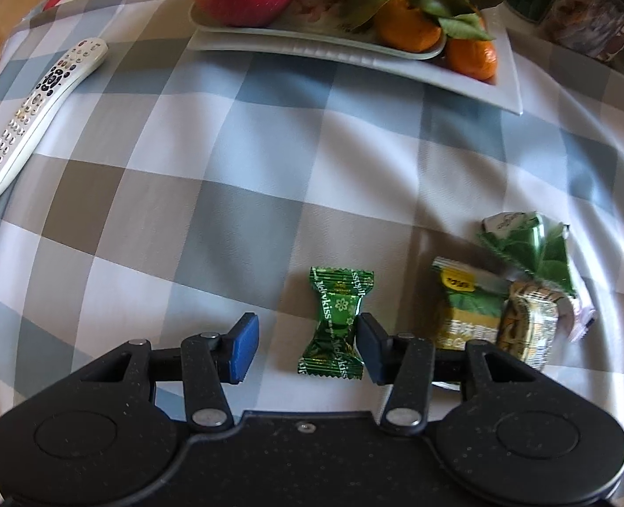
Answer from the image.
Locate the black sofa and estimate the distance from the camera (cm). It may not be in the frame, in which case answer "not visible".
not visible

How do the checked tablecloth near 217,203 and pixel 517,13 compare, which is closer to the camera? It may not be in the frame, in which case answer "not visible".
checked tablecloth near 217,203

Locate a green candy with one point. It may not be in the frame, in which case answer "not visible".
336,322

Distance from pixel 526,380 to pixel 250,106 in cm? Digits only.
20.8

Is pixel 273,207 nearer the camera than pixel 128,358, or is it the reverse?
pixel 128,358

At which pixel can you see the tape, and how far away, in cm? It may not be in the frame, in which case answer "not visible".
not visible

